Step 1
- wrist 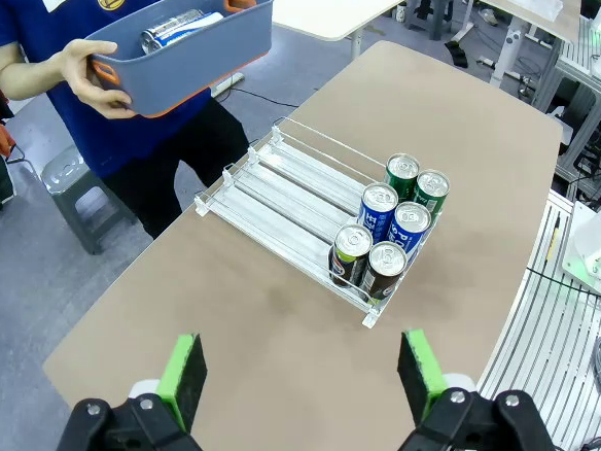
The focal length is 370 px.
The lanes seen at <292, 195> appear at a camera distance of 68.5cm.
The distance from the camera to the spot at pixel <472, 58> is 244.3cm.
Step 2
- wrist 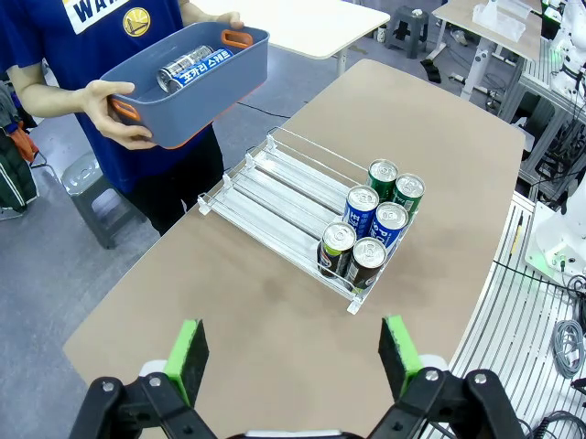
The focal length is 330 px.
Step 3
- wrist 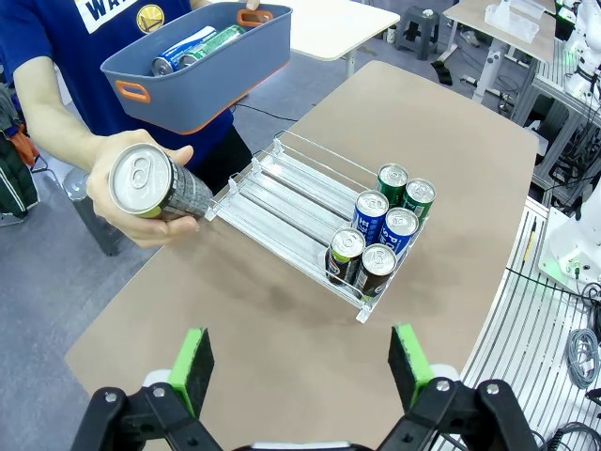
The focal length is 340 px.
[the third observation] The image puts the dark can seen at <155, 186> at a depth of 27.8cm.
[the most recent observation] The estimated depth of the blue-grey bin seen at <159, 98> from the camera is 40.9cm.
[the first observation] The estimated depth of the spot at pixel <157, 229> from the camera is 102.2cm.
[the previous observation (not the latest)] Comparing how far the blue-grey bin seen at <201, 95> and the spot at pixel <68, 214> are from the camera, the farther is the spot at pixel <68, 214>.
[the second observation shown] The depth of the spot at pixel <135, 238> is 167.6cm.
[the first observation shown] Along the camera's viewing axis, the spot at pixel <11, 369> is 129.9cm out.
